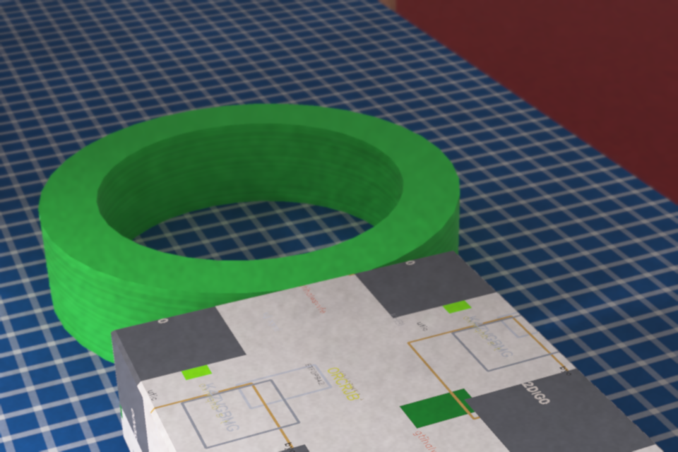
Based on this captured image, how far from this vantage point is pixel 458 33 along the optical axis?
2245 mm

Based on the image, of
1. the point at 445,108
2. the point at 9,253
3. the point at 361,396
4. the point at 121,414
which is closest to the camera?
the point at 361,396

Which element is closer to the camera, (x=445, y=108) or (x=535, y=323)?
(x=535, y=323)

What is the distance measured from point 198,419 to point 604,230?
0.15m

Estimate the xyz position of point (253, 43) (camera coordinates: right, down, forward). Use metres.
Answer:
(-0.032, -0.068, 0.475)

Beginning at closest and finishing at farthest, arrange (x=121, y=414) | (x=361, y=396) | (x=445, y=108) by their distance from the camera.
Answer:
1. (x=361, y=396)
2. (x=121, y=414)
3. (x=445, y=108)

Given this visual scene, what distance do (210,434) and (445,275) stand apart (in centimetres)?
7.0

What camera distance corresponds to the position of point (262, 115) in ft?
1.16

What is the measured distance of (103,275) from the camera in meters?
0.28

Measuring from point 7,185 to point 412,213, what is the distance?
5.35 inches

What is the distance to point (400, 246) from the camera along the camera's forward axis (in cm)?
28.6

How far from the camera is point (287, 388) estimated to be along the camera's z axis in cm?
23.3

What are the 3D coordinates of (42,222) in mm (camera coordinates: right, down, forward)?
(-70, -1, 300)

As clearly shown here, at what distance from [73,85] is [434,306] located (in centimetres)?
22.5

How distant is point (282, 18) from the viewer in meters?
0.50

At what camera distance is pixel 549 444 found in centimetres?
21.7

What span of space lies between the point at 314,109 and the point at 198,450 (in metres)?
0.16

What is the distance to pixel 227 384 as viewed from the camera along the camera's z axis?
235 millimetres

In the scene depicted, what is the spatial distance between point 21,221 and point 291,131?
79mm

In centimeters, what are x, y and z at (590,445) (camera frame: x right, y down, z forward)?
(4.3, 3.7, 21.7)

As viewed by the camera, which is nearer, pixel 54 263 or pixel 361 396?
pixel 361 396

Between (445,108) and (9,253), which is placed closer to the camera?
(9,253)

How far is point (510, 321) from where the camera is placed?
252mm
